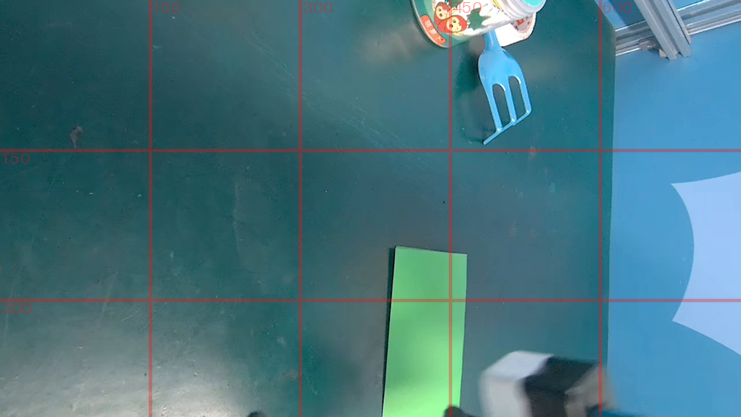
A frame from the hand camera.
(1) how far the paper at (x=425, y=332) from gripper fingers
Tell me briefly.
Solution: Measured at the fingertips, my distance to the paper at (x=425, y=332) is 10.6 inches.
